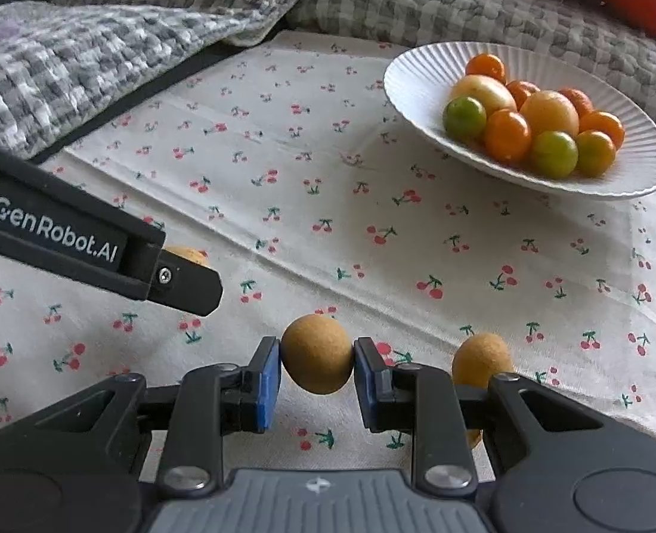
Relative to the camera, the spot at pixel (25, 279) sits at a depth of 208 mm.
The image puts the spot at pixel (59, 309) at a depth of 196 mm.
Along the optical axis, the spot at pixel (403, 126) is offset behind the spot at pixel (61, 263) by 229 mm.
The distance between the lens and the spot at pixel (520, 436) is 68 mm.
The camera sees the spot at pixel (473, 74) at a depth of 270 mm.
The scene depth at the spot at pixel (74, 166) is 277 mm.
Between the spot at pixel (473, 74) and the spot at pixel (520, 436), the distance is 265 mm.
